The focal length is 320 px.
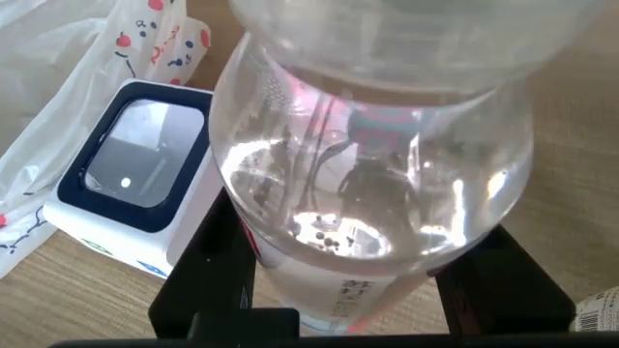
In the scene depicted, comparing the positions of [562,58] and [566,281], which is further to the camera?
[562,58]

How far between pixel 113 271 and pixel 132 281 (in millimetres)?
18

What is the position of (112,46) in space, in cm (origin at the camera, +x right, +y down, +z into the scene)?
(-14.7, -9.4, 23.2)

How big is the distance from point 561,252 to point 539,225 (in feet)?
0.060

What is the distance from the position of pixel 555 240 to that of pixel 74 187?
0.296 m

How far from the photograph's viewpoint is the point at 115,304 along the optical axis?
0.209 m

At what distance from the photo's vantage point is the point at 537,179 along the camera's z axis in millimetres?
208

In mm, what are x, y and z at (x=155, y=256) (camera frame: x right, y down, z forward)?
(-88, 47, 178)

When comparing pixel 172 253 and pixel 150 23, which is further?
pixel 150 23

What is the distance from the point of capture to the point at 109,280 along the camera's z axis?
0.718ft

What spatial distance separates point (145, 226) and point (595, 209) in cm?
26.8

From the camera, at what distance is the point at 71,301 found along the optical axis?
21.4 cm

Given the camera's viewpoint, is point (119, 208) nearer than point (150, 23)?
Yes

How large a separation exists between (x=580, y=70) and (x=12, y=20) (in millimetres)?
489

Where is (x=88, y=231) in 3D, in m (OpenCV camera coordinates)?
(-0.134, 0.035, 0.189)

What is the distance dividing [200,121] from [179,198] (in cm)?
5.4

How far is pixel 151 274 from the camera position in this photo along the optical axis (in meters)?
0.216

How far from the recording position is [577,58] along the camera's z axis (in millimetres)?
246

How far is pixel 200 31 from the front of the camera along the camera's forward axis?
30.9 cm

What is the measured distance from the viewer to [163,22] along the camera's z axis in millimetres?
269

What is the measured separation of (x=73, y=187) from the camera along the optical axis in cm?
19.7
